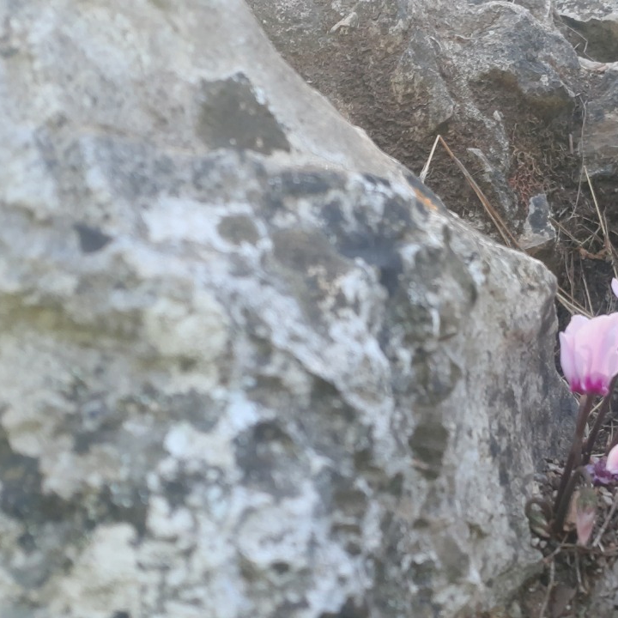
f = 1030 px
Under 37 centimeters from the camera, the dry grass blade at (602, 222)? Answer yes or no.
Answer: No.
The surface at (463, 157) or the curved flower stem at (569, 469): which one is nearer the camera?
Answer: The curved flower stem at (569, 469).
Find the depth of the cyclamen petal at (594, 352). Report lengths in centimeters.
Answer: ~36.2 centimeters.
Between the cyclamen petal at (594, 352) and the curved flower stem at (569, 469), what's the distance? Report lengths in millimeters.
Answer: ~42 millimeters.
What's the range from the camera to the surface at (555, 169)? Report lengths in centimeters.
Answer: ~62.5 centimeters.
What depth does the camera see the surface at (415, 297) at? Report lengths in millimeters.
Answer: ~316 millimeters.
